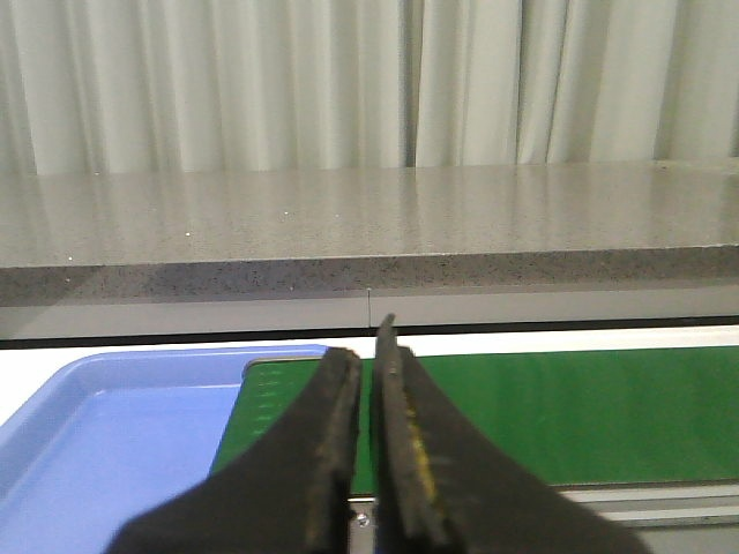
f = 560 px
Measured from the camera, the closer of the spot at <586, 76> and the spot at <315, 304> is the spot at <315, 304>.
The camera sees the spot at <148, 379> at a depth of 53.4 centimetres.
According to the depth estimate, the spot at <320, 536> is 6.0 centimetres from the camera.
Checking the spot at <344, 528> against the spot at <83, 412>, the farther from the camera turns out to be the spot at <83, 412>.
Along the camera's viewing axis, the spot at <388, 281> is 61.4 centimetres out.
